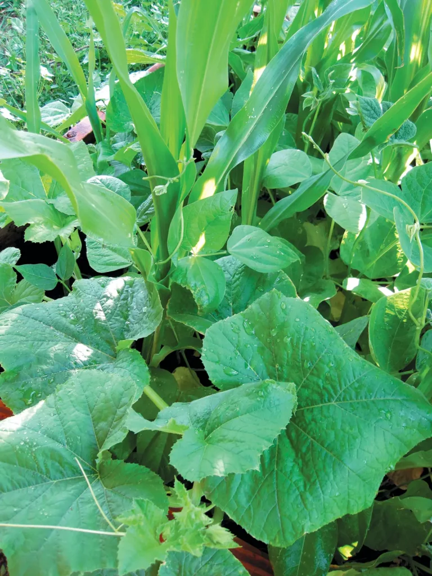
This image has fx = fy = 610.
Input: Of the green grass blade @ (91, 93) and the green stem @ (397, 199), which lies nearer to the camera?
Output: the green stem
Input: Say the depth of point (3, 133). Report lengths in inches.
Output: ~24.7 inches
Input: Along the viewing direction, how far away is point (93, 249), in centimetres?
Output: ~92.4 centimetres
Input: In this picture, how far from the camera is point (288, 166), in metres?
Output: ~1.030 metres
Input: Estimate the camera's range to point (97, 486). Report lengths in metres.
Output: ~0.739 metres
